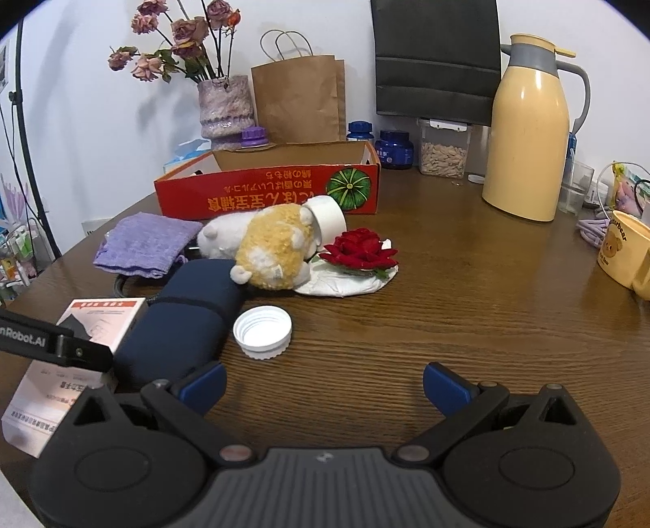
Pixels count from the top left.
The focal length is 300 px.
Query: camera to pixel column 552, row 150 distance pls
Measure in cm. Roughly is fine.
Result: 32
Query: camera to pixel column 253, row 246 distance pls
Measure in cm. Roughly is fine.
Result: 22
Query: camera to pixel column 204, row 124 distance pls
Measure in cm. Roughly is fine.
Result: 58
